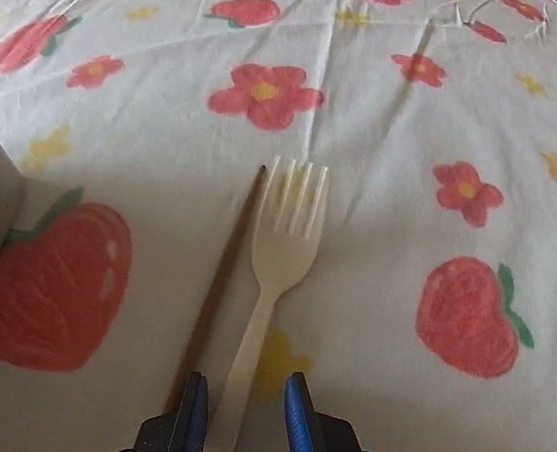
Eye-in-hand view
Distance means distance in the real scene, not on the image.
> How far is it from pixel <413, 418> over to pixel <256, 443>?
5 cm
> What's the distance to pixel <10, 311> from the camera position?
13 cm
> Which of the two, pixel <256, 443> or pixel <404, 96>, is further from the camera?
Pixel <404, 96>
> Quick one: depth of pixel <266, 87>?
20 cm
> Farther one, pixel <110, 337> or pixel <44, 146>?
Pixel <44, 146>
